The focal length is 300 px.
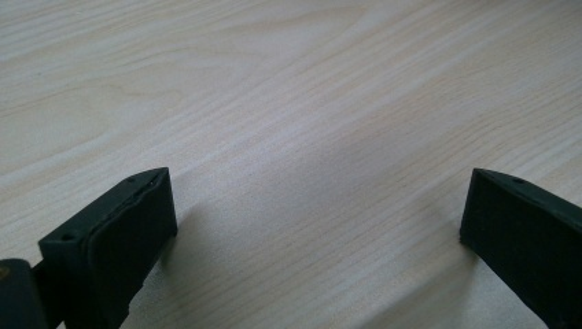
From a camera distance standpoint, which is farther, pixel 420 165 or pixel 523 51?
pixel 523 51

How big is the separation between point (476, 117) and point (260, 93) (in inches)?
3.38

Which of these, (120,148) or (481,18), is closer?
(120,148)

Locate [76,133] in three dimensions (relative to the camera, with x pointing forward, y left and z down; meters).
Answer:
(0.114, 0.083, -0.012)

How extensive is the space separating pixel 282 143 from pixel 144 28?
9.1 cm

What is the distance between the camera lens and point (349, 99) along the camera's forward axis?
0.120 metres

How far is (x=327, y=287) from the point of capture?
89mm

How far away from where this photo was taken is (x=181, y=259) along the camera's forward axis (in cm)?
9.3

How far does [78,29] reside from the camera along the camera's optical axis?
140 millimetres

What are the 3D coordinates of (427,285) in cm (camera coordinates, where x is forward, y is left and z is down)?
(8.9, -4.1, 3.6)

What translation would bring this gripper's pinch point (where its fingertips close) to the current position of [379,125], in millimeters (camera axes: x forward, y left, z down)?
(0, -24, -23)

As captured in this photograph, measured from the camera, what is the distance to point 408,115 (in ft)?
0.381

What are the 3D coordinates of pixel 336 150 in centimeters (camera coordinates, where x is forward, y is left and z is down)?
(11.0, -1.7, -0.5)

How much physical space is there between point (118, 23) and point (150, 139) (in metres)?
0.071

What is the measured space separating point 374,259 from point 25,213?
0.117 metres

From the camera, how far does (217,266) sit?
0.302 feet

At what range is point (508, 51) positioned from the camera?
130mm

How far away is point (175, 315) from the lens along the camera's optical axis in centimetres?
8.6

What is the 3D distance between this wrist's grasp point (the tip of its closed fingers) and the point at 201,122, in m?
0.050

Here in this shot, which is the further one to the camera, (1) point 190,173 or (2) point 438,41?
(2) point 438,41

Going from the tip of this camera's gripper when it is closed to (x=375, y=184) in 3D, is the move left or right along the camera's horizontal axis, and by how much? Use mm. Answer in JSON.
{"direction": "right", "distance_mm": 20}

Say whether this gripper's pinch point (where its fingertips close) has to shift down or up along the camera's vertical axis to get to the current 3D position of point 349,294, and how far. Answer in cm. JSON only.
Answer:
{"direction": "down", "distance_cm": 3.1}

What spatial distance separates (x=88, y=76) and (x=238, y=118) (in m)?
0.070

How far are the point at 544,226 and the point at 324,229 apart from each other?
5.5 cm

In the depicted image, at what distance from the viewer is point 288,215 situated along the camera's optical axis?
0.324 ft
